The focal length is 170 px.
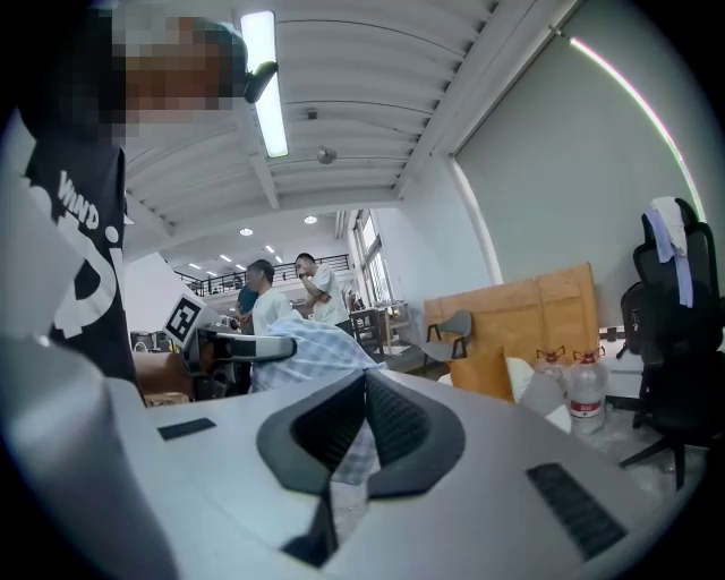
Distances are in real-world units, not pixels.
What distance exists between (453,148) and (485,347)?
2.213 metres

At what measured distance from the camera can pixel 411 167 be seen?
2.035m

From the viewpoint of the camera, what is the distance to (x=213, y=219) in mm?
1938

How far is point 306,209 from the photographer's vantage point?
7.454ft

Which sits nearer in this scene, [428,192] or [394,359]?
[428,192]

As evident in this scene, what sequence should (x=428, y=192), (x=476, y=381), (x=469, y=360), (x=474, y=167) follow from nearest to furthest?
(x=476, y=381) → (x=469, y=360) → (x=474, y=167) → (x=428, y=192)

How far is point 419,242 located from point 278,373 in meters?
2.540

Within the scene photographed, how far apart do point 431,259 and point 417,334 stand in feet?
3.854

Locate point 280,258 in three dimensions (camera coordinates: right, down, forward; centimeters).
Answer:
(-248.8, -80.3, 470.8)

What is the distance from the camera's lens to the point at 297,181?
6.663 ft

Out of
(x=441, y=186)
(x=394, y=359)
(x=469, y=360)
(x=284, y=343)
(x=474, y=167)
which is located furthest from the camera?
(x=394, y=359)

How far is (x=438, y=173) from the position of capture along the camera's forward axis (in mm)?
1730

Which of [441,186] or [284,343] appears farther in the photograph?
[441,186]

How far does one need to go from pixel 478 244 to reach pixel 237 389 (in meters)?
1.884

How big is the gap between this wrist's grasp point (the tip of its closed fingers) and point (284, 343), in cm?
13.1

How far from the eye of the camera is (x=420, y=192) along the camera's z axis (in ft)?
7.039

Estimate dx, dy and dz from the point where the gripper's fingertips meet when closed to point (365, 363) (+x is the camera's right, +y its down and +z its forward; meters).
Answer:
(0.007, 0.061, 0.134)

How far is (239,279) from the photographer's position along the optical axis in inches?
188.71

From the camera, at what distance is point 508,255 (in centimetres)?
131.7

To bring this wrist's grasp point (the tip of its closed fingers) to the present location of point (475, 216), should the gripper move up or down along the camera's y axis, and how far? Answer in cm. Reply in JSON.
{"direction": "up", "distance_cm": 76.0}

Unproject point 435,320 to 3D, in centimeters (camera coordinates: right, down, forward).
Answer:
(97.0, 46.7, 223.8)

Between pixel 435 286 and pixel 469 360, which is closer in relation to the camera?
pixel 469 360

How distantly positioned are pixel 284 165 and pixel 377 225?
95.36 inches

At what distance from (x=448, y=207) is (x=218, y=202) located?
302.2cm

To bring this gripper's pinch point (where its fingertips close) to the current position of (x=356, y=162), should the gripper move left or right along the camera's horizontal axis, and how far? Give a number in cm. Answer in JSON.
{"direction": "left", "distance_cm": 10.7}

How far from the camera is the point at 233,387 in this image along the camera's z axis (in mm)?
179

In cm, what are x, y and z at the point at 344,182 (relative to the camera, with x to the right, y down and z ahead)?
(-29.7, -152.7, 230.4)
